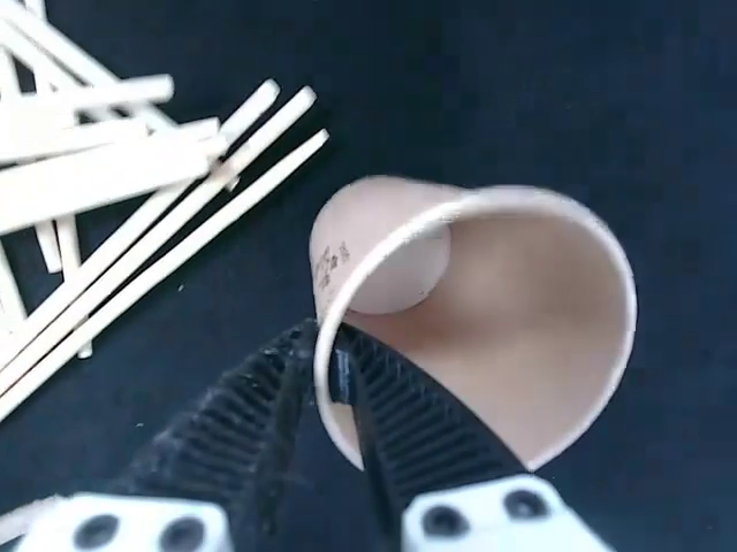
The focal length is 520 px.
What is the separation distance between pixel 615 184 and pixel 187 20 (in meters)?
0.179

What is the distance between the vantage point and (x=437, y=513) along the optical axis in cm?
7.7

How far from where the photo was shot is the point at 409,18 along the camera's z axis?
195 mm

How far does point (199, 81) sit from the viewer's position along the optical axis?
18.1 cm

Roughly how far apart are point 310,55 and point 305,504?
0.175 metres

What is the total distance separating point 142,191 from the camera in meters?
0.181

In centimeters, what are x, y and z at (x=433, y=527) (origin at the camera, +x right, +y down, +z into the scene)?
(1.0, 3.8, 7.6)

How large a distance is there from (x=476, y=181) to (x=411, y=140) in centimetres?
3.1

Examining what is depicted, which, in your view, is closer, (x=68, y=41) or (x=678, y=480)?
(x=68, y=41)

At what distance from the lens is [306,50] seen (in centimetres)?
18.8

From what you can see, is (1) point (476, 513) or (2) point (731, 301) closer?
(1) point (476, 513)

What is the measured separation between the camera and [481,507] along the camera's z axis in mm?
78

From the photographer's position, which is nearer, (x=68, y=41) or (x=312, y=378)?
(x=312, y=378)

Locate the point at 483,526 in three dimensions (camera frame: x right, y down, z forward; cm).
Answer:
(1.7, 3.7, 7.5)

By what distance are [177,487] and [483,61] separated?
183 mm

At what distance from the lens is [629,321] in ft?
0.454

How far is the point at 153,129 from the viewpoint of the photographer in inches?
6.91
